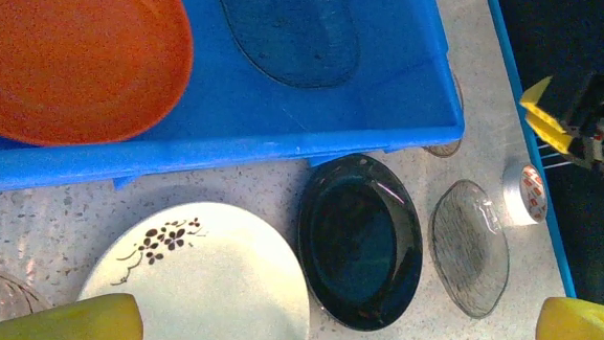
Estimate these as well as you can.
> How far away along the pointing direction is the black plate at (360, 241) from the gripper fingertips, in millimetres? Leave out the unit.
227
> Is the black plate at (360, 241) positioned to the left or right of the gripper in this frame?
right
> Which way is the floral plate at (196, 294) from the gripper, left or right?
left
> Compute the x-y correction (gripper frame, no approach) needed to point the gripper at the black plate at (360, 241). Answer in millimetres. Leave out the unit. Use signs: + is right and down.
(20, 149)
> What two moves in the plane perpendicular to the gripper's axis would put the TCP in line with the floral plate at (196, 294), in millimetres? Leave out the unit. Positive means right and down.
(-91, 119)
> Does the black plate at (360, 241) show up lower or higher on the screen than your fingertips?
higher
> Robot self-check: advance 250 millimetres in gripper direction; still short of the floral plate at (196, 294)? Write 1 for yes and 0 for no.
0
